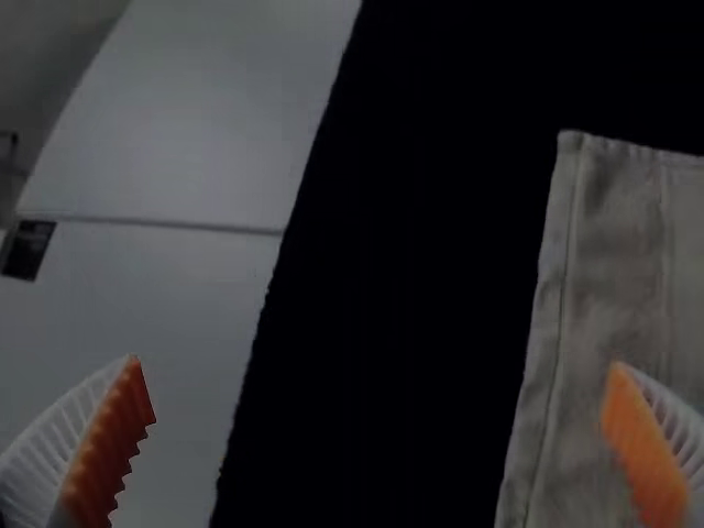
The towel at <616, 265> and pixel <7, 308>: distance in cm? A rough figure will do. 38
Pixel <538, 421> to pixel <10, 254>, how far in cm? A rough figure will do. 37
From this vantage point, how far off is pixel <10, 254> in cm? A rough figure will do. 36
